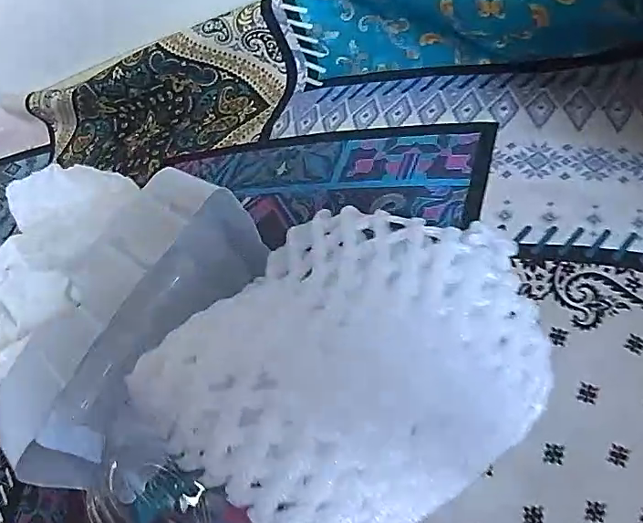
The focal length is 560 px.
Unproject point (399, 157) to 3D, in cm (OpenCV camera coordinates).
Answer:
(3.4, -4.8, 25.0)

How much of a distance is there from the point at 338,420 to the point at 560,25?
0.183 meters

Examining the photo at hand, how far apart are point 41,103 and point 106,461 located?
0.331 m

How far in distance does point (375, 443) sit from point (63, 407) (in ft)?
0.315

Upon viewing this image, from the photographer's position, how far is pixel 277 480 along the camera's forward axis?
11.4 cm

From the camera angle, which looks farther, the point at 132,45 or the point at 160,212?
the point at 132,45

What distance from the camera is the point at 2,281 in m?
0.175

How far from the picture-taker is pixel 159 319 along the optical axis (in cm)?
17.0

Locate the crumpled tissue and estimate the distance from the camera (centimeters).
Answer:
(31, 287), 17.5 centimeters

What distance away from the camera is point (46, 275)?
176 mm

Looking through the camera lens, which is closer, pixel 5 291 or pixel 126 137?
pixel 5 291

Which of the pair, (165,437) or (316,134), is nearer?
(165,437)

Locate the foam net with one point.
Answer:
(387, 378)

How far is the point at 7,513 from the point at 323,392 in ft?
0.726

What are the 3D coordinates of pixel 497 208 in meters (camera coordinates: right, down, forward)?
(0.067, -0.022, 0.210)

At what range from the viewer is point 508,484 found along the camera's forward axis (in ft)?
0.490

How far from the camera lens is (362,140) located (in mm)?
267

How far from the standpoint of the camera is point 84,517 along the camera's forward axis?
21.2 cm

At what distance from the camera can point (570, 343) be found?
16.7 cm
